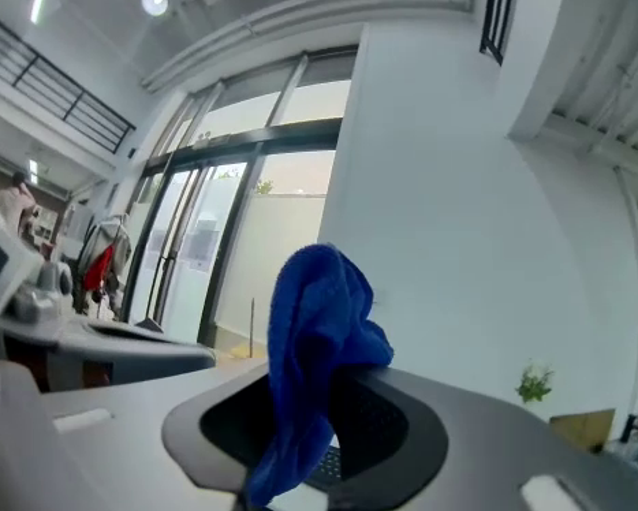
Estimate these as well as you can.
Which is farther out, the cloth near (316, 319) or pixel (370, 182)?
Pixel (370, 182).
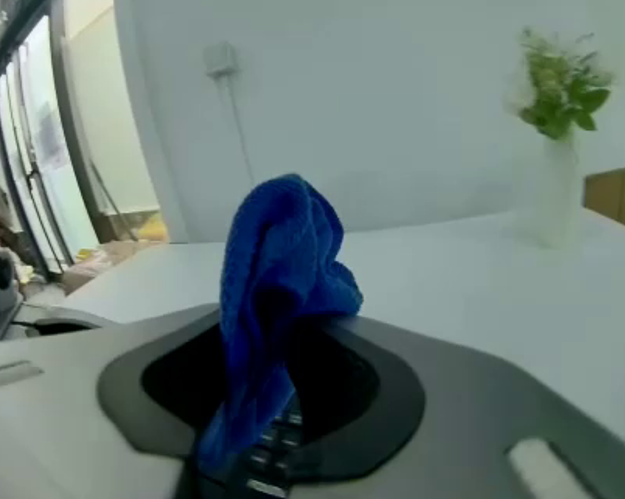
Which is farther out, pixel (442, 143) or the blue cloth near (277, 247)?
Pixel (442, 143).
